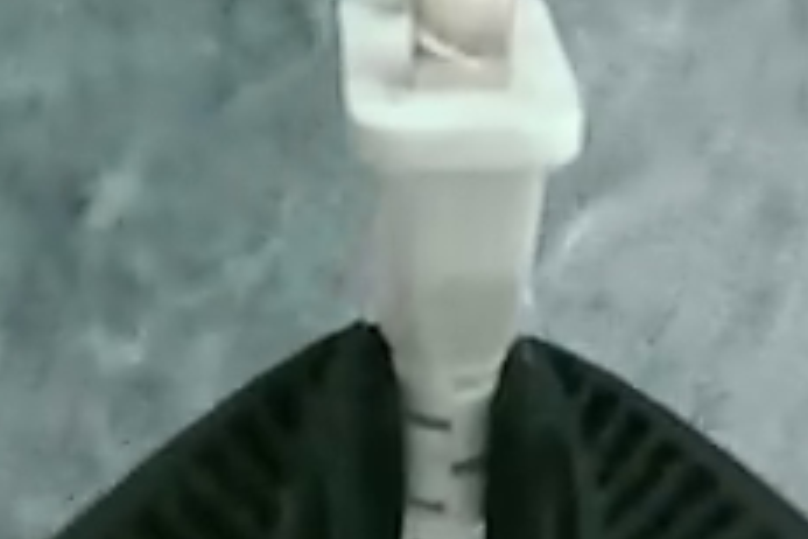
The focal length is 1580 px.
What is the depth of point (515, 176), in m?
0.112
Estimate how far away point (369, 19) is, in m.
0.116
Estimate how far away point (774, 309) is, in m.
0.206
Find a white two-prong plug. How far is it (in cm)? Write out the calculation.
Location: (459, 75)
Endpoints: (378, 177), (579, 150)
Size in pixels = √((579 − 378)² + (177 − 150)²) = 203 px
Real size ≈ 1.4 cm
Depth = focal length × real size / size in pixels = 1580 × 1.4 / 203 = 10.9 cm
